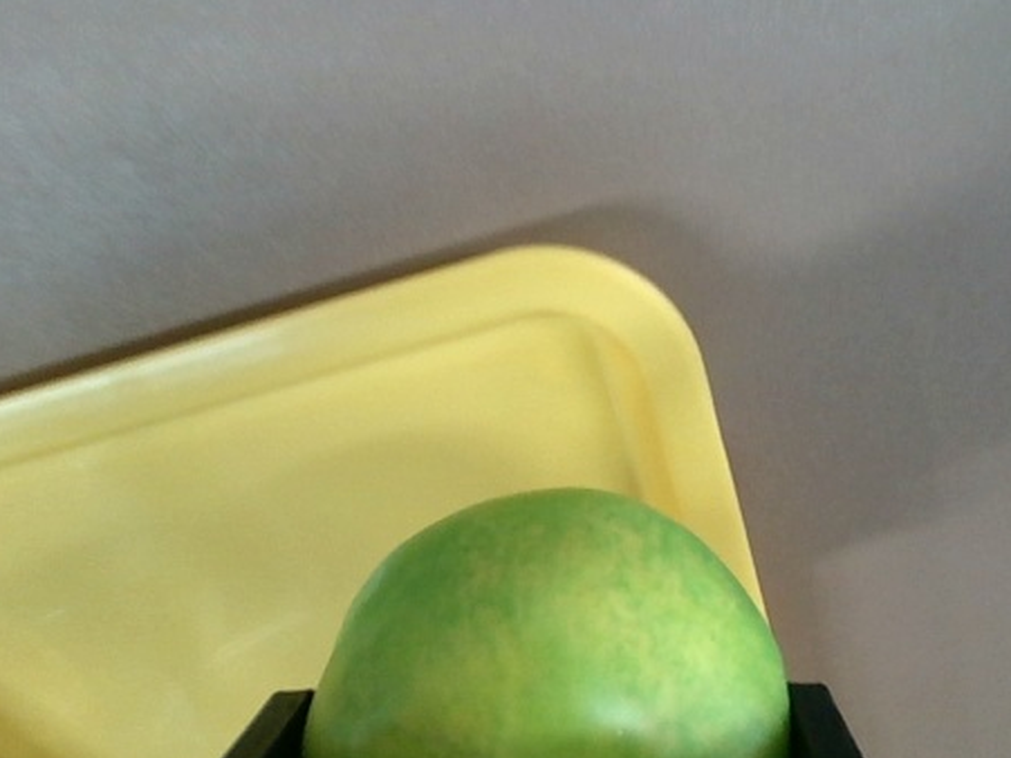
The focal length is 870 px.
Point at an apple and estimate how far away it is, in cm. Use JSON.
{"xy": [548, 716], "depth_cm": 11.9}
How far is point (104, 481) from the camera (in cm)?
23.6
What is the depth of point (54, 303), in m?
0.220
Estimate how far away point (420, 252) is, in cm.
21.7
